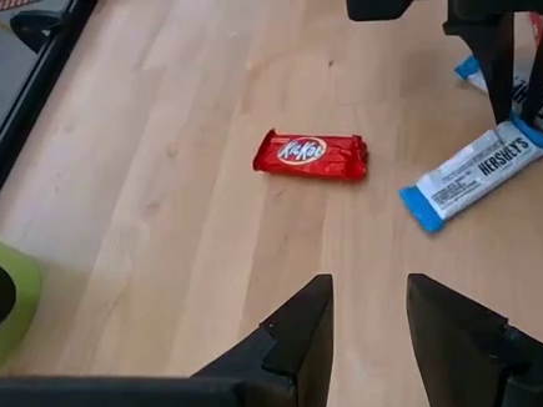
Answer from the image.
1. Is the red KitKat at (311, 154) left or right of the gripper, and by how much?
Close to 2.5 centimetres left.
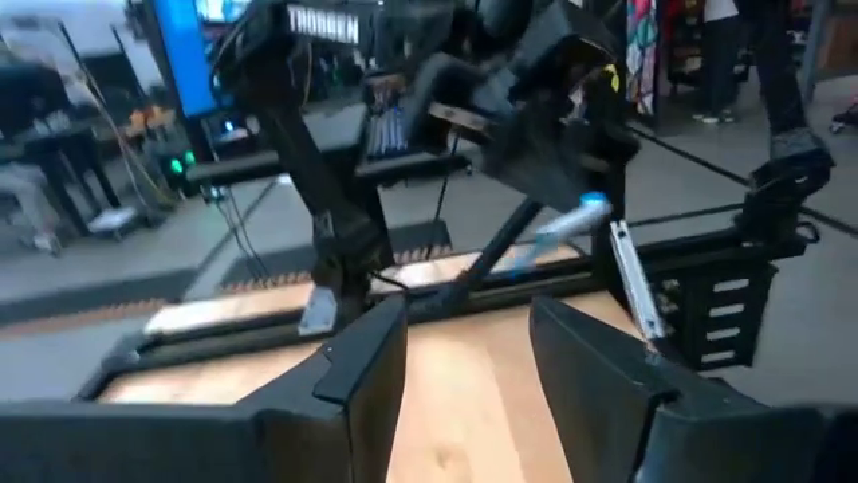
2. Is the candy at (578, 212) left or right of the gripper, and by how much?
Close to 7.6 centimetres right.
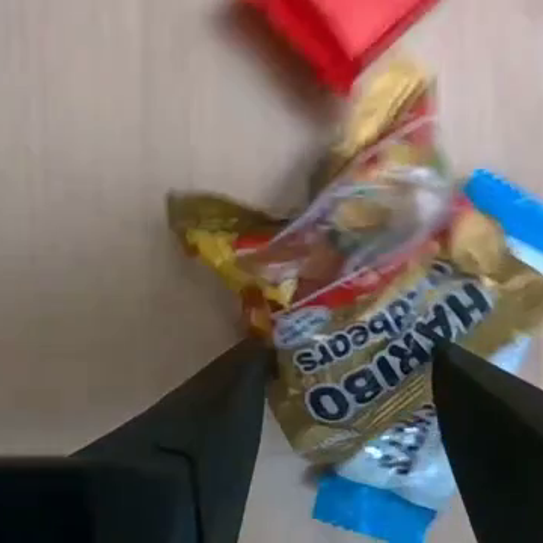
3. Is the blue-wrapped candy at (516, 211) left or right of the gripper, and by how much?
Close to 4.1 centimetres right.
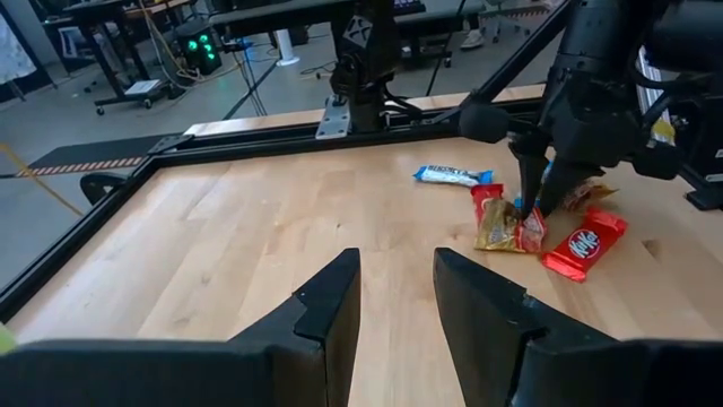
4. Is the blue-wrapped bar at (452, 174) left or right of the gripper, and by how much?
Close to 9.9 centimetres right.
